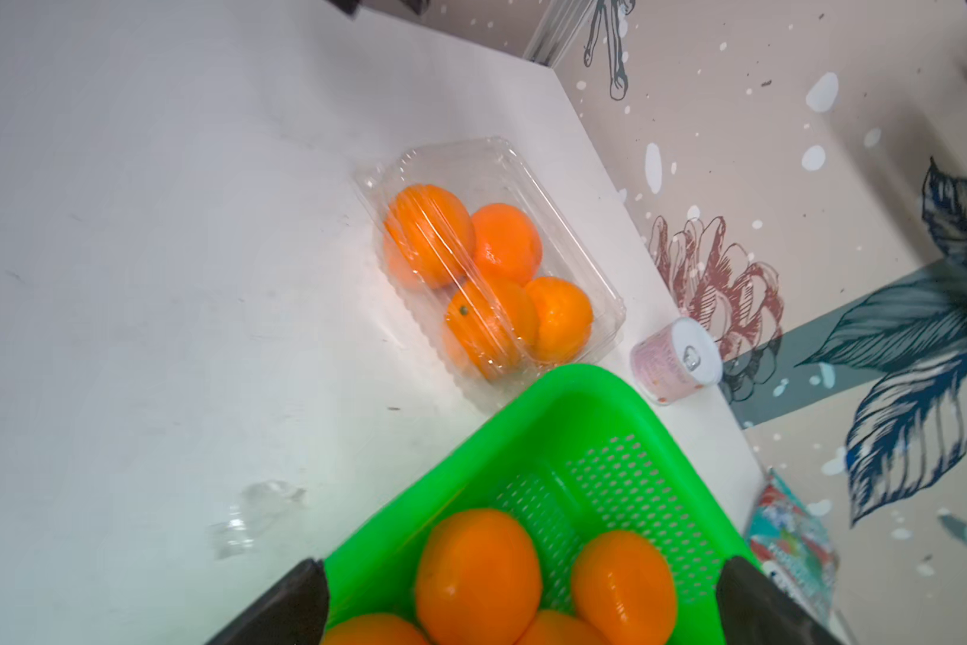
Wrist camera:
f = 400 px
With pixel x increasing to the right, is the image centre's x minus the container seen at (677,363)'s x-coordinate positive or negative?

Negative.

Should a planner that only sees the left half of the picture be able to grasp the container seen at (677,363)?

No.

